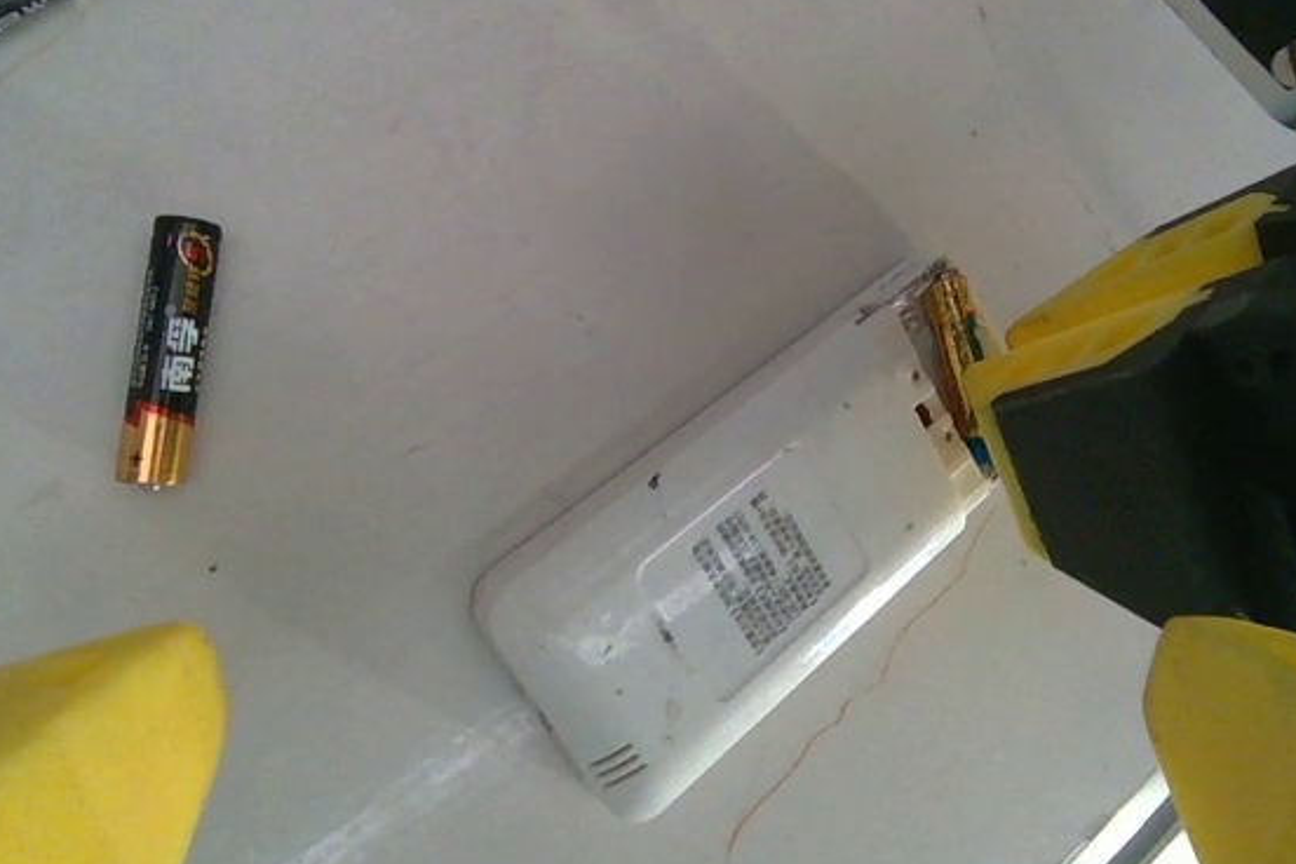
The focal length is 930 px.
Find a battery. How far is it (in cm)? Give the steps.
Position in the image: (184, 243)
Edge pixels: (149, 486), (190, 219)
Size in pixels = √((190 − 149)² + (486 − 219)²) = 270 px
Physical size ≈ 4.3 cm
Depth = focal length × physical size / size in pixels = 930 × 4.3 / 270 = 14.8 cm
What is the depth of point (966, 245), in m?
0.22
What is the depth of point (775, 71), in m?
0.20
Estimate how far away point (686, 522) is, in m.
0.17
